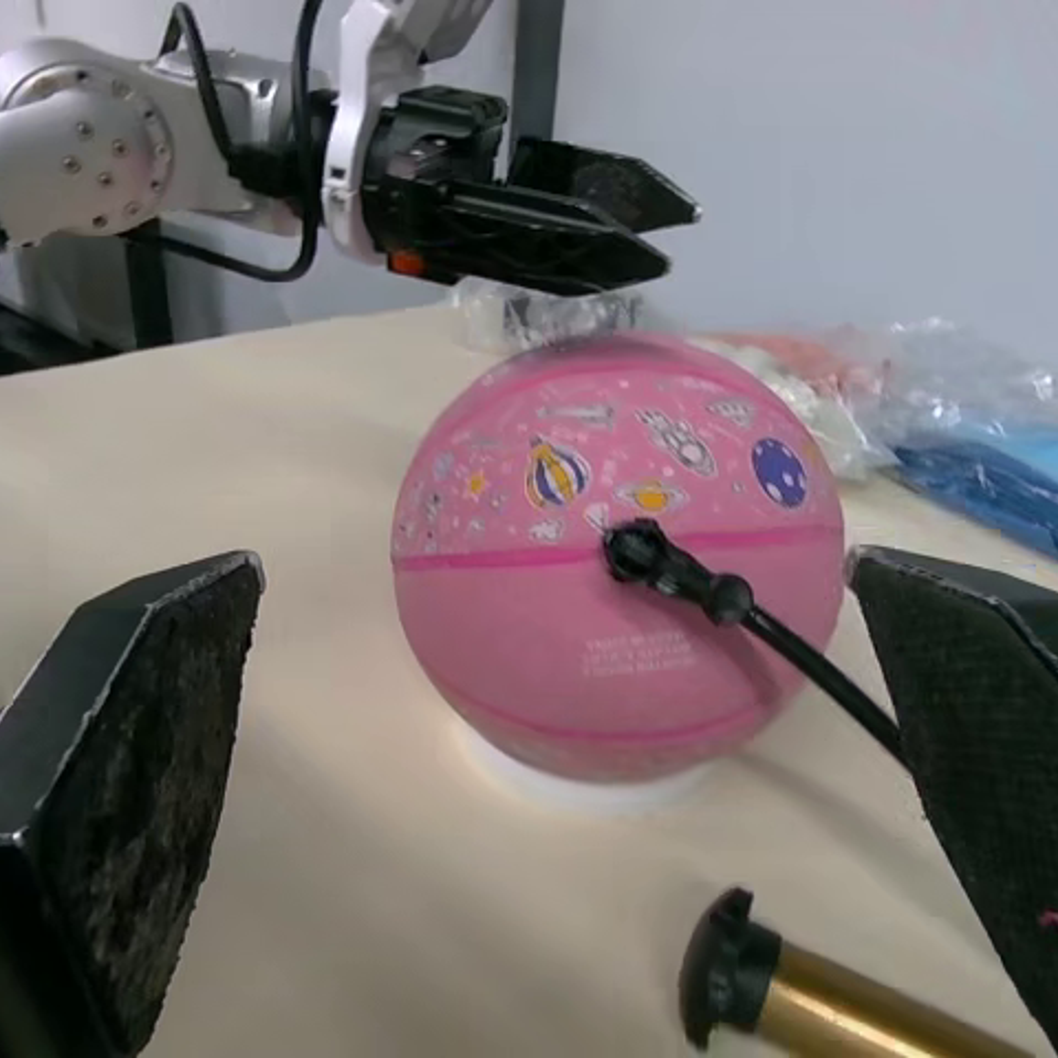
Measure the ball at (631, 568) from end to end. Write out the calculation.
Physical size ≈ 15.7 cm
Edges: (460, 397), (776, 713)
Size in pixels = √((776 − 460)² + (713 − 397)²) = 447 px
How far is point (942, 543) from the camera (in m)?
0.533
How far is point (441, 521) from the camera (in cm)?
29.7
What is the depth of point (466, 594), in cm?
28.7
